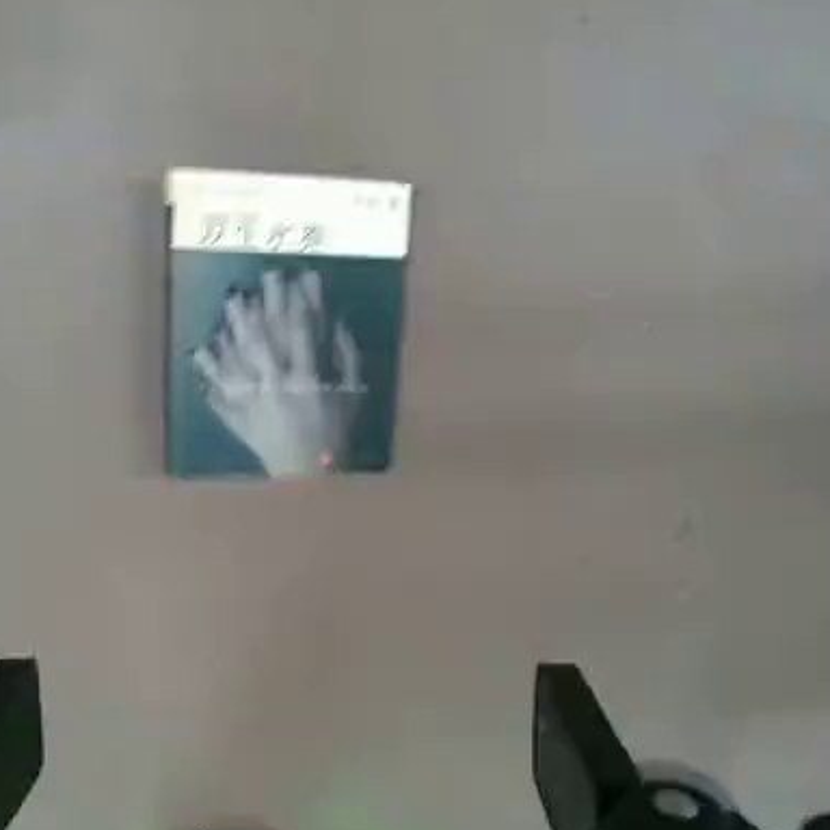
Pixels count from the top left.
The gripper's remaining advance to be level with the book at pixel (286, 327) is 44 centimeters.
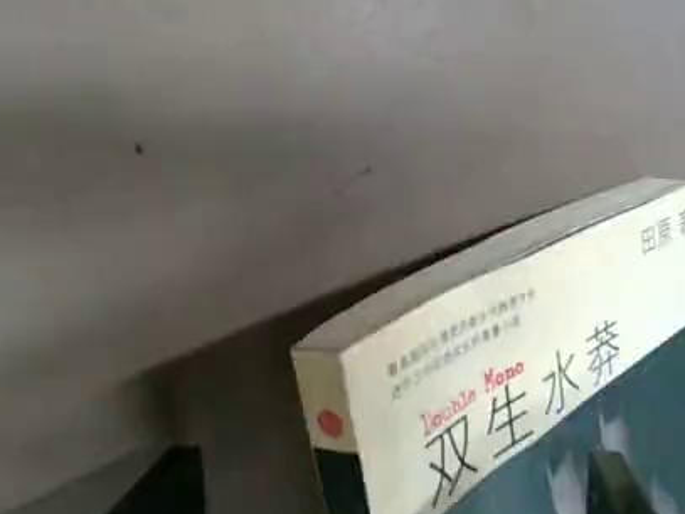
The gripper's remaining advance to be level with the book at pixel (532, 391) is 2 centimeters.
